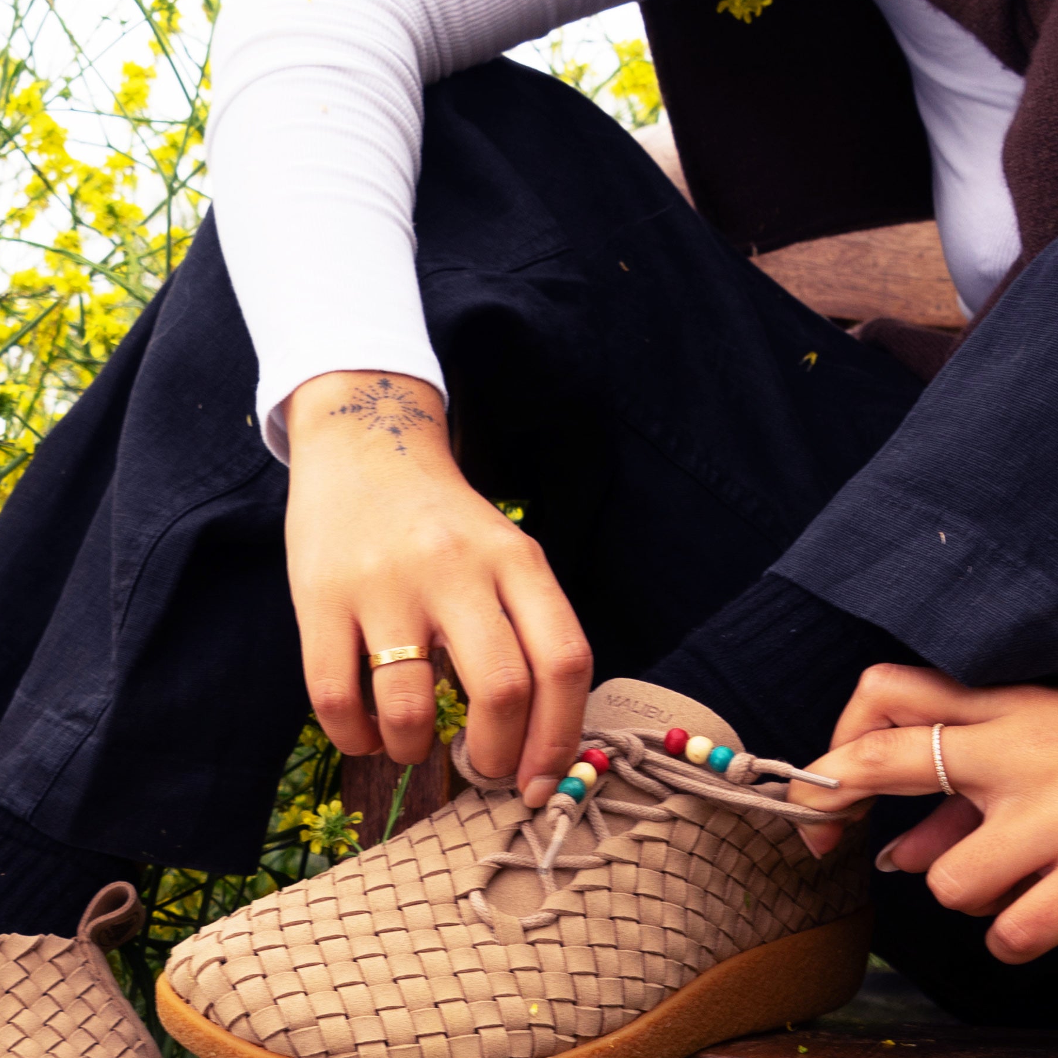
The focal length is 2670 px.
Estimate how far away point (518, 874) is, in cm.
92.7
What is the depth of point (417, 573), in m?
0.902
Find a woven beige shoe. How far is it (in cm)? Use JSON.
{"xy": [533, 940], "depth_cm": 90.0}
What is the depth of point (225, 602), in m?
1.031
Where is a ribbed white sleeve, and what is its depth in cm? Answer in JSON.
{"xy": [459, 11], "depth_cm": 107.4}
